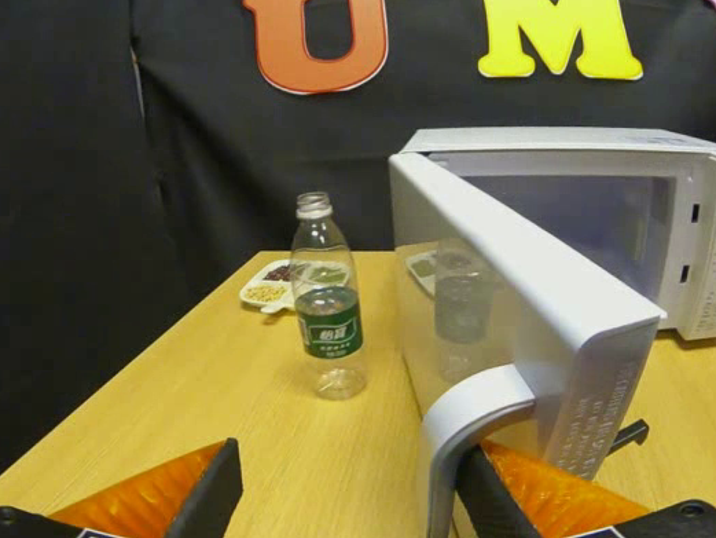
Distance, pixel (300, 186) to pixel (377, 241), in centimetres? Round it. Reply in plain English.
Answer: It comes to 19 cm.
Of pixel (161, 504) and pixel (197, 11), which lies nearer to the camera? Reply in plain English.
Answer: It's pixel (161, 504).
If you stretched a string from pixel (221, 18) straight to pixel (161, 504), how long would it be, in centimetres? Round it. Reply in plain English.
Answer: Roughly 91 cm in a straight line.
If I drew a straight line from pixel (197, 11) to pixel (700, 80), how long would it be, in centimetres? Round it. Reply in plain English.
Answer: I get 105 cm.
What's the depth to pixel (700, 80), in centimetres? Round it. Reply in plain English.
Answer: It's roughly 61 cm from the lens.
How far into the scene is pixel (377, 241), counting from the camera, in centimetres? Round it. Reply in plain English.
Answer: About 85 cm.
